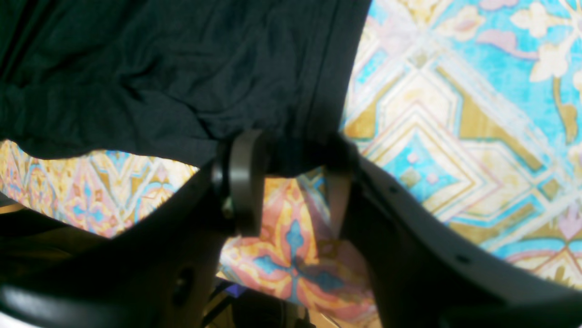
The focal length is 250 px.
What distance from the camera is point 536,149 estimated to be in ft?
0.316

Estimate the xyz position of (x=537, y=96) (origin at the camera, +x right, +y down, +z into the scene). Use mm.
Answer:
(94, -26, 94)

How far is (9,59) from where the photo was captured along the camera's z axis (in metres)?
0.262

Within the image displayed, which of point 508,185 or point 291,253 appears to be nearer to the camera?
point 508,185

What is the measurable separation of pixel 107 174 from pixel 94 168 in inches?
0.83

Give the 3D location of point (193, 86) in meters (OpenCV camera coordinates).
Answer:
(-0.061, -0.048, 0.155)

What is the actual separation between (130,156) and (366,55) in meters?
0.206

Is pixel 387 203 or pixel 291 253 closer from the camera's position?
pixel 387 203

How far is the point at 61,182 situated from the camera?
28.0cm

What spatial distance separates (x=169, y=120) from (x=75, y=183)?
7.49 inches

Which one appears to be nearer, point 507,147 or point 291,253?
point 507,147

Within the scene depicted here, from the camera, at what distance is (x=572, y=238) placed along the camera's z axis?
0.095m

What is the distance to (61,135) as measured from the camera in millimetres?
236

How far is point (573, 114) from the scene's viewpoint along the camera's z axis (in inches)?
3.54

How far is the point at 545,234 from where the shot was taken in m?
0.099

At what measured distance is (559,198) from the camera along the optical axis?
9.5 centimetres

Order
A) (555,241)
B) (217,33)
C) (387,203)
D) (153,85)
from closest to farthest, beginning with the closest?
(387,203)
(555,241)
(217,33)
(153,85)

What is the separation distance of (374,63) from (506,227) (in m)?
0.092

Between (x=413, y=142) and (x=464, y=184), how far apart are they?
0.027 metres

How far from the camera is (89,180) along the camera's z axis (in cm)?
25.3

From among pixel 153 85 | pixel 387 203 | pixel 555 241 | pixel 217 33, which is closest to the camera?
pixel 387 203

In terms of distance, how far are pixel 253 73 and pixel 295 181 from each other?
0.213 feet

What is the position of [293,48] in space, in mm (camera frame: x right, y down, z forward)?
(1, -60, 129)
